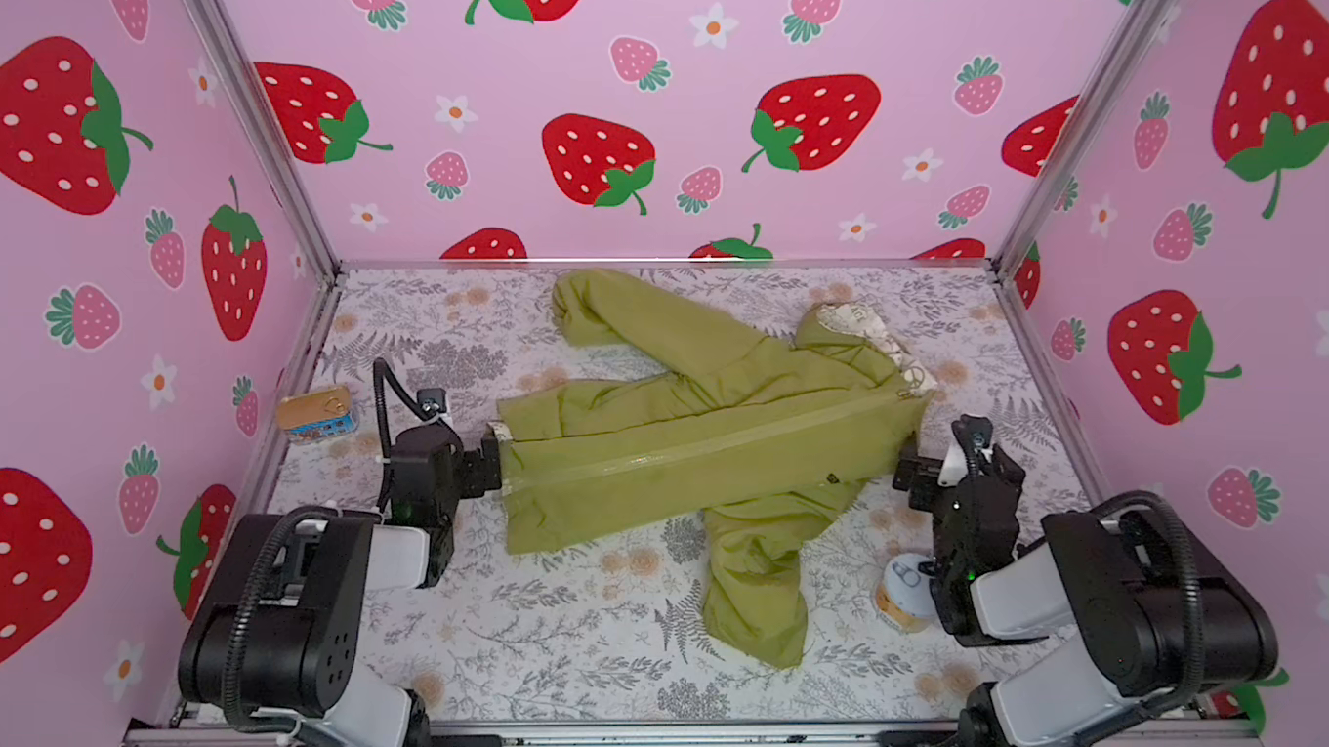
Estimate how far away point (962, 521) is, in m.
0.728
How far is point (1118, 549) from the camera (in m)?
0.513
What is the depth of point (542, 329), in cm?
115.6
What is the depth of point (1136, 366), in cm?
96.0
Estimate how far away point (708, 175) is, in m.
1.148
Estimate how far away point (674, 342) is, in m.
1.087
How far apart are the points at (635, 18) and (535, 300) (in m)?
0.470
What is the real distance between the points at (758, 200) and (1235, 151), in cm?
60.2
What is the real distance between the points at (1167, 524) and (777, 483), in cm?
45.9
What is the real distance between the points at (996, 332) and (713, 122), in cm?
57.1
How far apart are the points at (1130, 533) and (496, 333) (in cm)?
86.6
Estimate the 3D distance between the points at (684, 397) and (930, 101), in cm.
56.6
